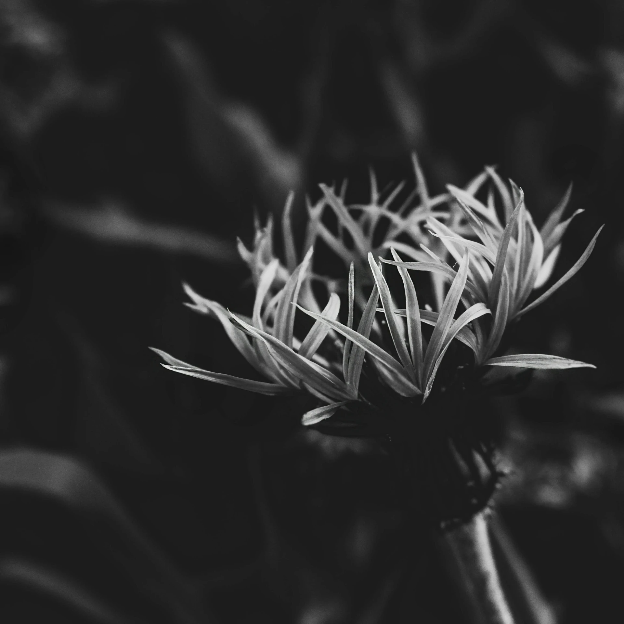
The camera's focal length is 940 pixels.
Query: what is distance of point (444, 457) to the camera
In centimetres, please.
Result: Approximately 11.3 cm.
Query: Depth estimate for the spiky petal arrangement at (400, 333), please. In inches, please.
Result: Approximately 4.2 in.
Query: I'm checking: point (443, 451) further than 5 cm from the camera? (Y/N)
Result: Y.
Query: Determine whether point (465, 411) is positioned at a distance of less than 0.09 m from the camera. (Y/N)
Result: N.
